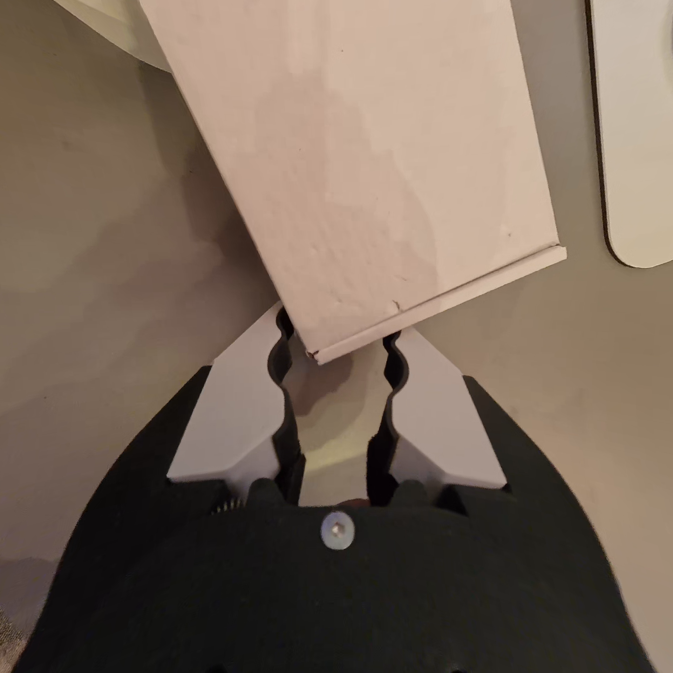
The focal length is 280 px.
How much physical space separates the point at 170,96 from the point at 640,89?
9.45 inches

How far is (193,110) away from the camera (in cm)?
8.6

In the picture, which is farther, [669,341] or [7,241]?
[669,341]

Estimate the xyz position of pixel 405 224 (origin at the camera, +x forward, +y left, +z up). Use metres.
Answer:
(0.099, -0.024, 0.039)

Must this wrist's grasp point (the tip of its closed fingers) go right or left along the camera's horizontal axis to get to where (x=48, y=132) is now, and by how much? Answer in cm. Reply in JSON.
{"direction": "left", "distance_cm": 12.9}

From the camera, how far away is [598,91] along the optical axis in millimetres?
149

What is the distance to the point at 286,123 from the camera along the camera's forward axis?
0.088 meters

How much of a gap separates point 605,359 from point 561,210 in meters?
0.105

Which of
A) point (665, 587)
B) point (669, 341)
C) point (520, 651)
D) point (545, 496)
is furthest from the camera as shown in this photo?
point (665, 587)

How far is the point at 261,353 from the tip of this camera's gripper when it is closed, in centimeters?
6.4

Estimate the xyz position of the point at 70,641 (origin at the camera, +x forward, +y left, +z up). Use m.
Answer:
(0.041, 0.038, -0.044)

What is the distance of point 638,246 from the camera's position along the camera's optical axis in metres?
0.171

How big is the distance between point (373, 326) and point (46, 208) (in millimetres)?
161

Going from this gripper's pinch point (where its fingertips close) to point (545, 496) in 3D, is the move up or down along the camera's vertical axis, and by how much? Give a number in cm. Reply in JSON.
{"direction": "down", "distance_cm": 4.8}

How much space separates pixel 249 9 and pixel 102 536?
135mm

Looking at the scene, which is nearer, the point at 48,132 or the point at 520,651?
the point at 520,651

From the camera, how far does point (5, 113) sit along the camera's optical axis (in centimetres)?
12.2

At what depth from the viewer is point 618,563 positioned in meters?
0.232

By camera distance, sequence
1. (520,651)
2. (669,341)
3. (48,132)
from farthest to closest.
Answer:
(669,341) > (48,132) > (520,651)

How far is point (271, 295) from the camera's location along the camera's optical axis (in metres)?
0.154

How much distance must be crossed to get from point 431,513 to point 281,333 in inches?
3.01

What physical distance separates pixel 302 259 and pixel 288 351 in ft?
0.110

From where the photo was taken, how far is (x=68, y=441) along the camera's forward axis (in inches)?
6.12

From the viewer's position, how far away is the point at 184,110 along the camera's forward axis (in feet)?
0.428

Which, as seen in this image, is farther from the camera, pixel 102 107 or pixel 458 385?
pixel 102 107

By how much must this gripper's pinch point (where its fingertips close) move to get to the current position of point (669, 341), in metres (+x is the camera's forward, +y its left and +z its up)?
(0.040, -0.226, -0.018)

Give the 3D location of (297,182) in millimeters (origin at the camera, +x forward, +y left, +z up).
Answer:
(93, 13, 51)
